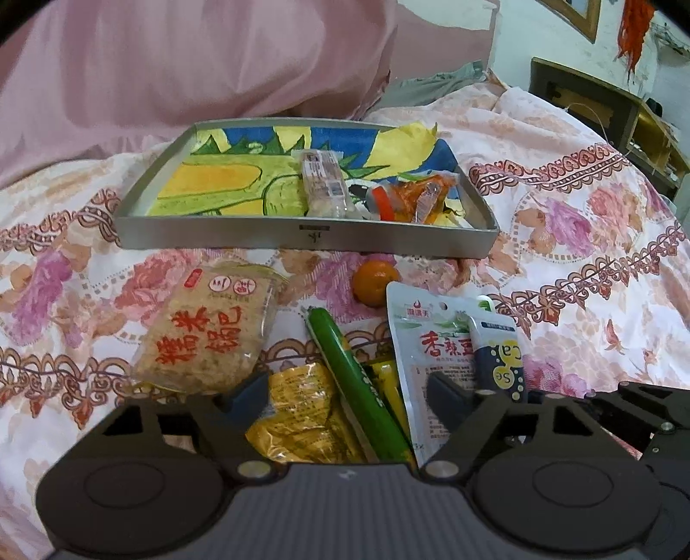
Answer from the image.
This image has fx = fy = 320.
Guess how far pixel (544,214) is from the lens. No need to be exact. Close to 0.31 m.
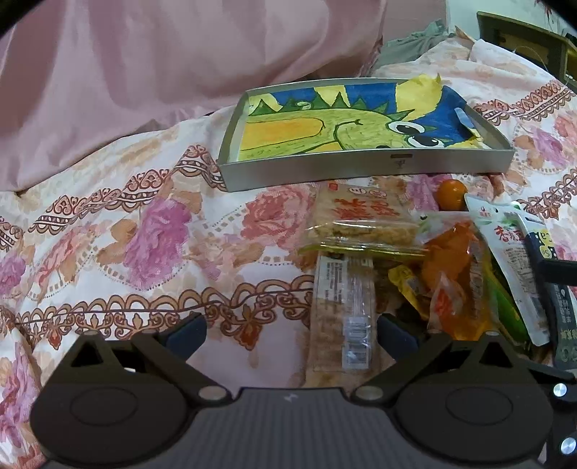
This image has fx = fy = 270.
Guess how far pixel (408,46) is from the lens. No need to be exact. Close to 0.54 m.
